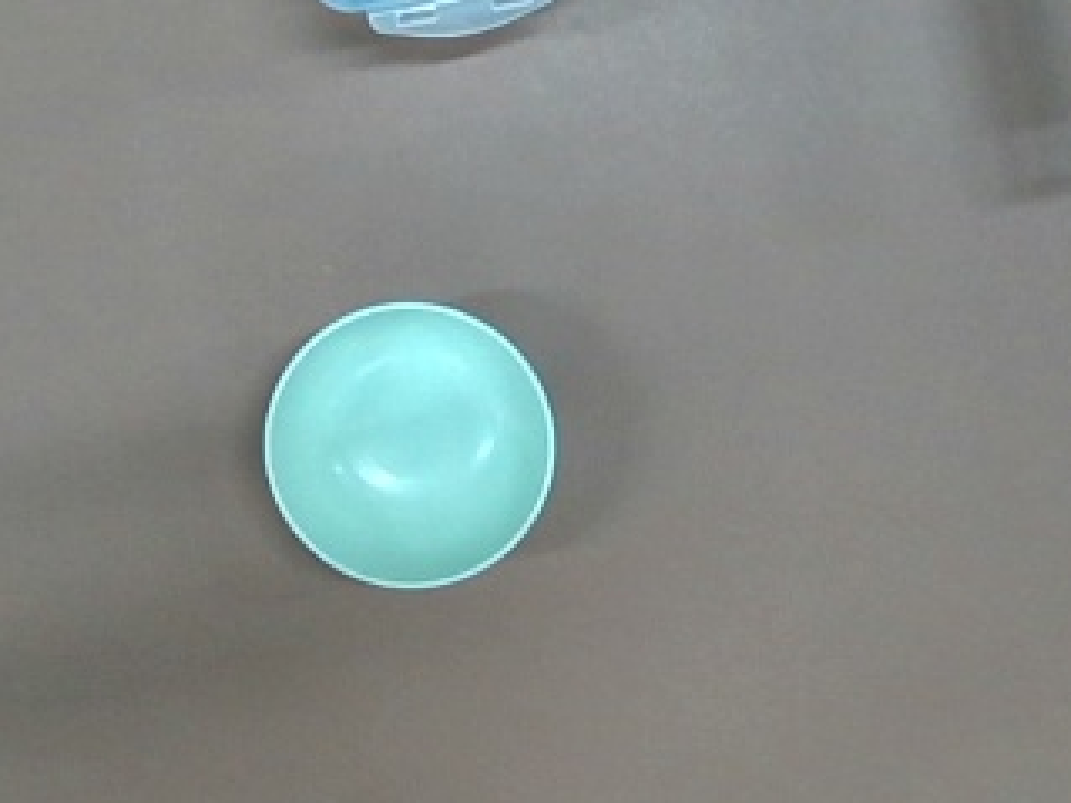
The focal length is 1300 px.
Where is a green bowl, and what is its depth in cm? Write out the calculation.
Pixel: (414, 445)
Edges: (266, 445), (552, 445)
Apparent span = 552 - 266 = 286 px
True span ~ 13.7 cm
Distance = focal length * true span / apparent span = 1300 * 13.7 / 286 = 62.3 cm
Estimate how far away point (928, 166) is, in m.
0.627
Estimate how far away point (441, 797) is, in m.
0.675
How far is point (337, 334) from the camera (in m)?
0.618
